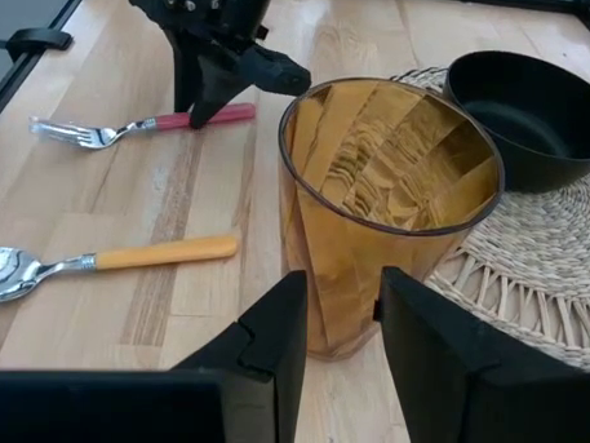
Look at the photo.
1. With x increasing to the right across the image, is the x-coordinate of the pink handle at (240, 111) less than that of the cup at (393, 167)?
Yes
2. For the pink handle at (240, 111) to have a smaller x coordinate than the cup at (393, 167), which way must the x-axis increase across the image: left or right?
Right
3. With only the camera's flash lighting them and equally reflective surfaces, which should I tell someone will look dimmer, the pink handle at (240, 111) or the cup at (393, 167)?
The pink handle
